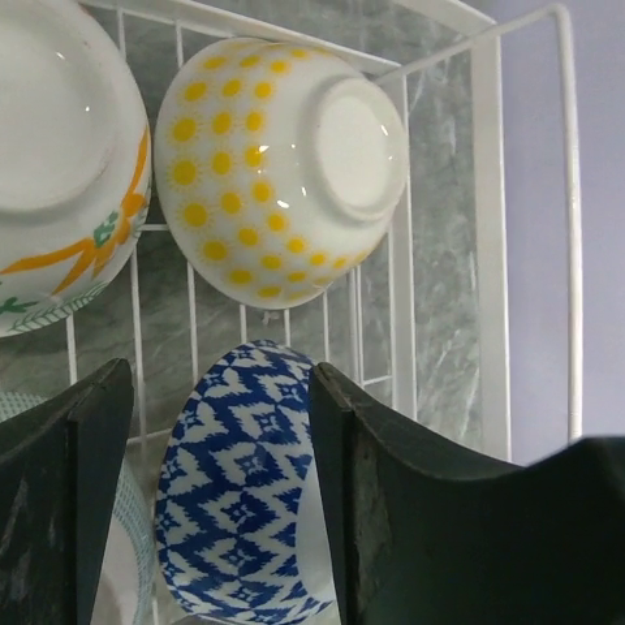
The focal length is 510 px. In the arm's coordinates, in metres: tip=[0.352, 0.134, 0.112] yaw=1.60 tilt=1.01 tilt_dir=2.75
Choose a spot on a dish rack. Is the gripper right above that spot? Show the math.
Dish rack: pixel (486, 235)
Spot straight below the gripper: (104, 343)
Offset right in the picture ≈ 0.156 m
Offset up in the picture ≈ 0.053 m
Picture right, in the arm's axes = (cos(yaw), sin(yaw)) = (cos(1.60), sin(1.60)) = (-0.029, 1.000)
Picture up, in the arm's axes = (-sin(yaw), cos(yaw)) = (-1.000, -0.029)
Move = offset right · picture right + offset up · picture up = 0.156 · (-0.029, 1.000) + 0.053 · (-1.000, -0.029) = (-0.058, 0.154) m
Goal = tip + move = (0.352, 0.134) + (-0.058, 0.154) = (0.294, 0.288) m
Distance to move = √((-0.058)² + 0.154²) = 0.165 m
Lined up (within 0.02 m)? 0.165 ≥ 0.02, so no
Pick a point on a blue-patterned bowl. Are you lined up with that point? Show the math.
Blue-patterned bowl: pixel (244, 482)
Spot straight below the gripper: (104, 343)
Offset right in the picture ≈ 0.014 m
Offset up in the picture ≈ -0.040 m
Picture right, in the arm's axes = (cos(yaw), sin(yaw)) = (cos(1.60), sin(1.60)) = (-0.029, 1.000)
Picture up, in the arm's axes = (-sin(yaw), cos(yaw)) = (-1.000, -0.029)
Move = offset right · picture right + offset up · picture up = 0.014 · (-0.029, 1.000) + (-0.040) · (-1.000, -0.029) = (0.040, 0.015) m
Goal = tip + move = (0.352, 0.134) + (0.040, 0.015) = (0.392, 0.149) m
Distance to move = √(0.040² + 0.015²) = 0.043 m
Lined up (within 0.02 m)? 0.043 ≥ 0.02, so no
